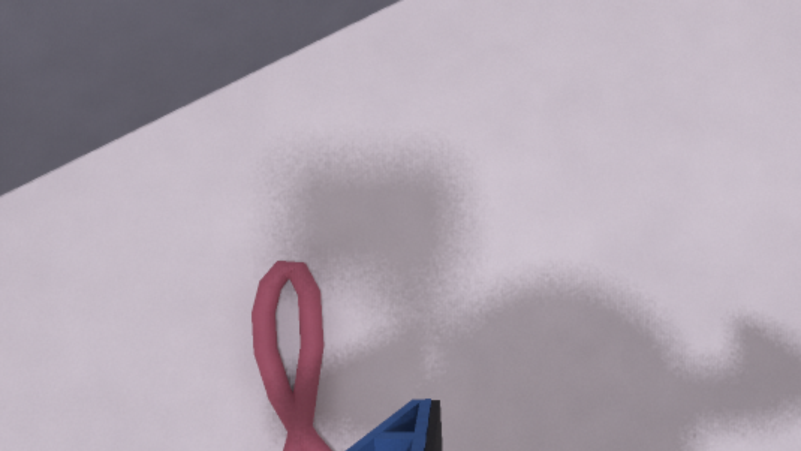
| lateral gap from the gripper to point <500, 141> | Left: 3.4 cm. |
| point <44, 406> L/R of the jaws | Left. |
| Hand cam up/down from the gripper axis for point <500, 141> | Up. |
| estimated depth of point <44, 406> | 19.7 cm. |
